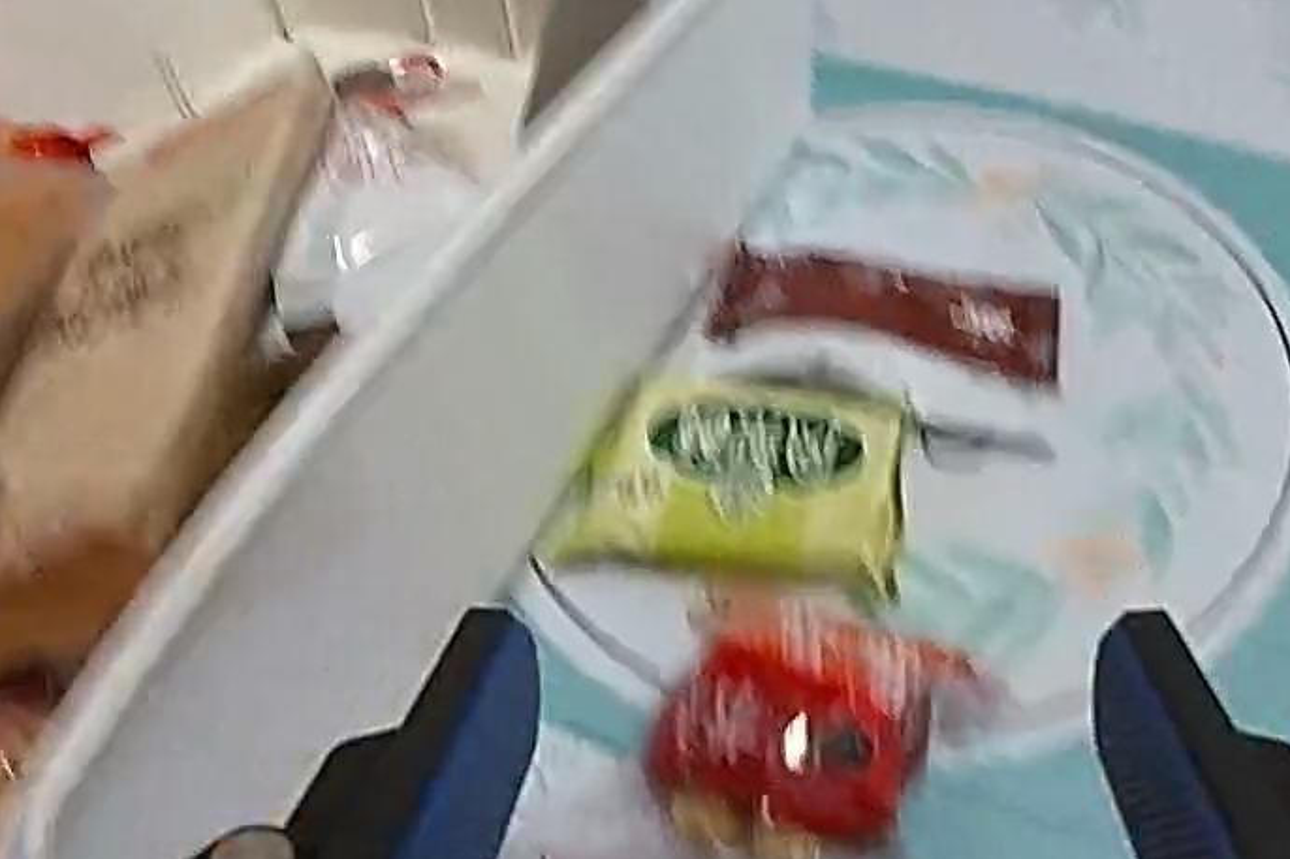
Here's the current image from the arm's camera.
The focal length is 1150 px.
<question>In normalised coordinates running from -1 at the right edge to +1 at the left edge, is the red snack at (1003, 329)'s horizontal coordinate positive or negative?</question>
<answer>Negative</answer>
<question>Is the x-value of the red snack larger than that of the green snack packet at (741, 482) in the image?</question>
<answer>Yes</answer>
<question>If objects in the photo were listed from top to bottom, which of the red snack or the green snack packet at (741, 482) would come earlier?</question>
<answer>The red snack</answer>
